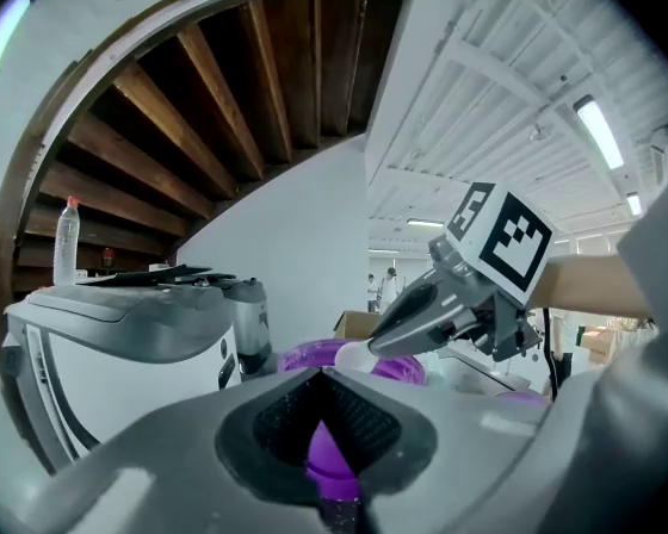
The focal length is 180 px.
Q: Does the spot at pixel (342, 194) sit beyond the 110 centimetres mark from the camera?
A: yes
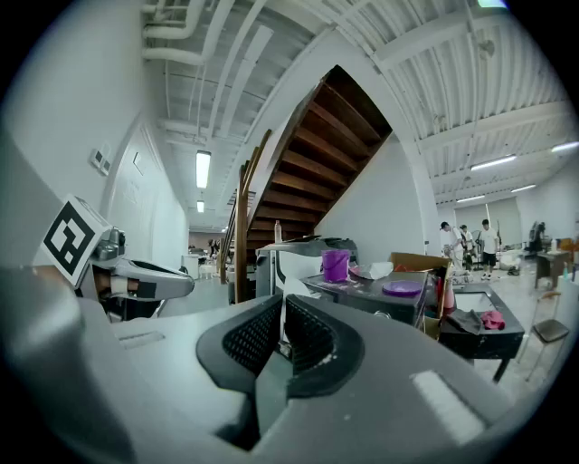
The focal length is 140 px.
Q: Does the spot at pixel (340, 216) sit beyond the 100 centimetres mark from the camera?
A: yes
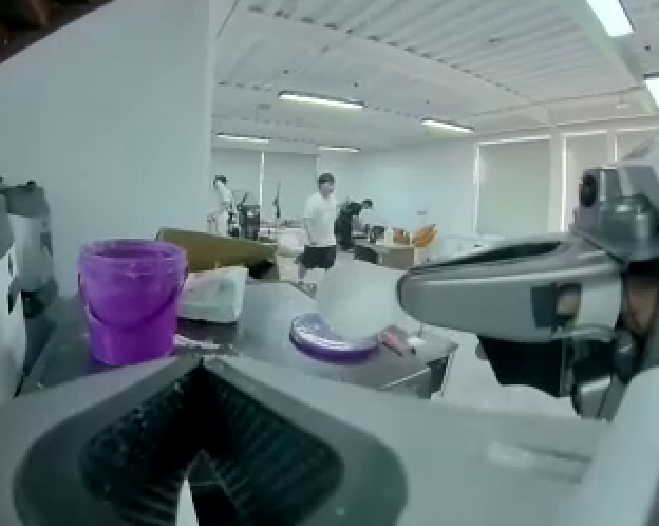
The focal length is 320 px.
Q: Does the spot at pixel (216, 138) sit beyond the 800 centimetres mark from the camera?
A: no
